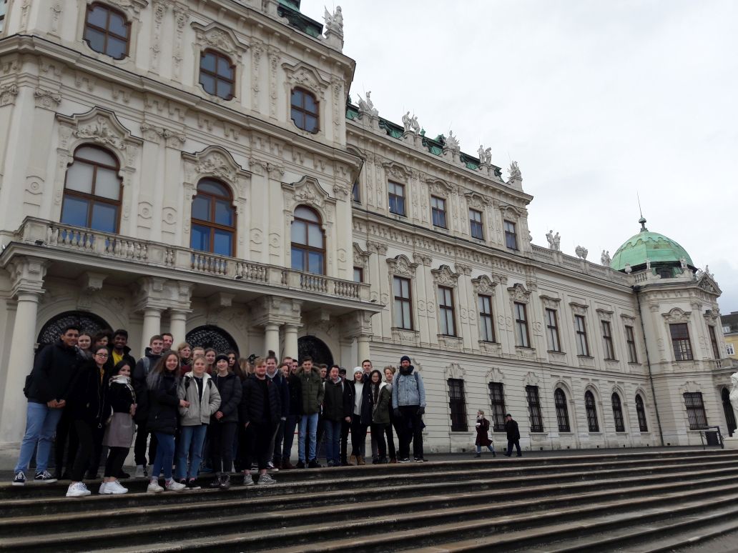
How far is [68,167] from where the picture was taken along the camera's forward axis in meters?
15.7

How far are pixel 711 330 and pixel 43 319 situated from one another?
136 feet

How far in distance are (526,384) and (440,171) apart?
11.9 meters

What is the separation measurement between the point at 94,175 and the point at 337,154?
852 centimetres

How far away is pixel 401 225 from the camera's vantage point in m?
27.2

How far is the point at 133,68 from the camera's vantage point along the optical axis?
17.5 metres

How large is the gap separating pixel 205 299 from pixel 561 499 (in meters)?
11.2

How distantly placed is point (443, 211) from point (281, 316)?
14.8 meters

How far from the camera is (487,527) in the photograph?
8469 mm

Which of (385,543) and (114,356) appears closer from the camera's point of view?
(385,543)

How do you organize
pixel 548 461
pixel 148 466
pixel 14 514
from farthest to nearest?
1. pixel 548 461
2. pixel 148 466
3. pixel 14 514

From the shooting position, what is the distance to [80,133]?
52.6 ft

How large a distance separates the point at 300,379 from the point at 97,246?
7068mm

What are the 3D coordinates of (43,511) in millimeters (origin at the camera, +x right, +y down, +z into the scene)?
(-3930, 2841, 7066)

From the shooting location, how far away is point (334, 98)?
22672 mm

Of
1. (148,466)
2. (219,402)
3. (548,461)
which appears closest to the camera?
(219,402)

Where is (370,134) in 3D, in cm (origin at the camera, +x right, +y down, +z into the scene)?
(5, -667, 2747)

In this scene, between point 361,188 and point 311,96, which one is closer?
point 311,96

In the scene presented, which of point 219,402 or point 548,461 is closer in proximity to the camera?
point 219,402

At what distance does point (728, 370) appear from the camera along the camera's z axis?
125 feet

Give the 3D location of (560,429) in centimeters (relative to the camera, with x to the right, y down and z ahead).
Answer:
(1033, 828, 3155)

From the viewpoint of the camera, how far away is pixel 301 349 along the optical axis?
63.6 feet

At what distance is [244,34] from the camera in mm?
20641
